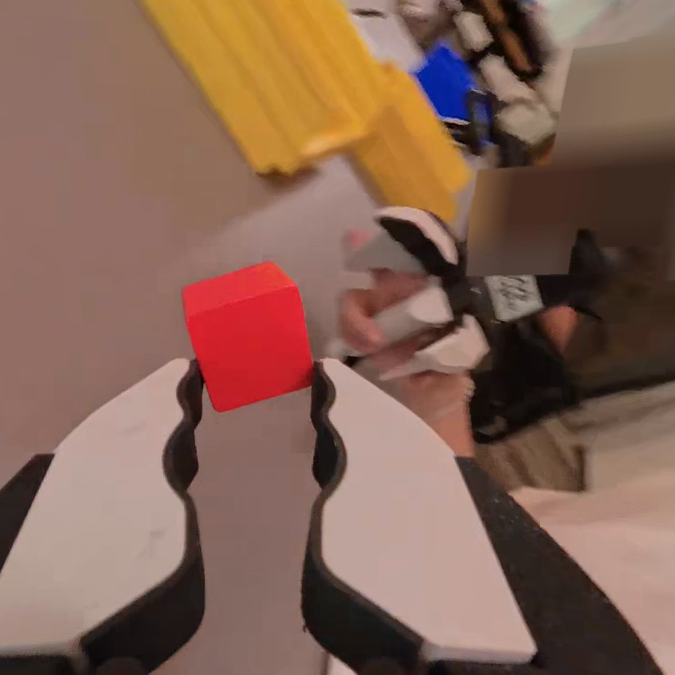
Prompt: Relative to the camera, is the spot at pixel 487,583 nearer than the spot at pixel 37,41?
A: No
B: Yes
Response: B

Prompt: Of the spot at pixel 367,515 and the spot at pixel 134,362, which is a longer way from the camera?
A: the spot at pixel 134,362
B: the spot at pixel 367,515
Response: A

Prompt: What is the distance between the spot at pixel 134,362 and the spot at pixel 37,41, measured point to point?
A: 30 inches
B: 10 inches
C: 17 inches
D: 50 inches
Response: B

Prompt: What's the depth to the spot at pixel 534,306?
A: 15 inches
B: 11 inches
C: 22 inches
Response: A

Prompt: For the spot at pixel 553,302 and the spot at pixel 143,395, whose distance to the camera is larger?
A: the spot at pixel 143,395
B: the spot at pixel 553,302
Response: B

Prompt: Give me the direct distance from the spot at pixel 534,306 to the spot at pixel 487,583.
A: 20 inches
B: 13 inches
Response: B

